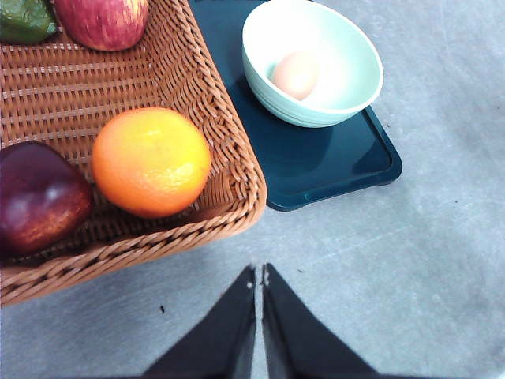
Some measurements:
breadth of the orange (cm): 7.4
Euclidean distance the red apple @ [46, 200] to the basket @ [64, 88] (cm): 13.5
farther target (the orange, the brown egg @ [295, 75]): brown egg
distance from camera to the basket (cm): 29.1
